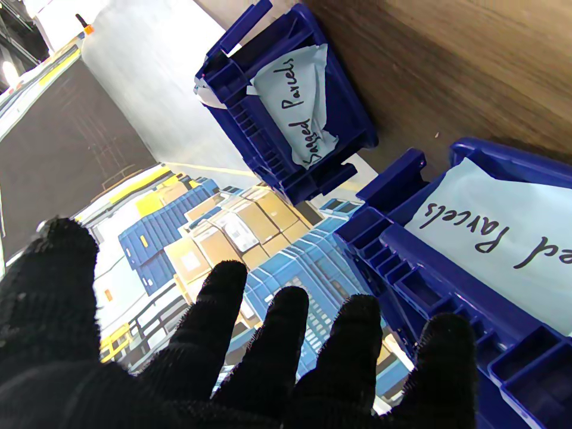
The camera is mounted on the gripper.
1. Note to self: check how much farther pixel x=426, y=227 is from the camera than the paper label located at x=532, y=245. Answer in millimeters. Just the number.
47
2. Is pixel x=113, y=128 or is pixel x=252, y=207 the farther one from the camera?
pixel x=113, y=128
3. I'm wondering how far the paper label located at x=532, y=245 is from pixel x=252, y=207. Answer in millimeters. Just the number.
461
4. Say whether pixel x=394, y=213 sits closer to the lens than pixel x=275, y=207 does. Reply YES or NO.
YES
5. From where the camera sits, does pixel x=438, y=170 lie nearer than pixel x=227, y=175? Reply YES or NO.
YES
6. I want to know how far pixel x=438, y=170 is from pixel x=113, y=128. Answer in millimeters. Just the number.
740
7. What is the direct line distance between pixel x=227, y=175 and pixel x=394, y=213, in millimeters? Just the number.
463
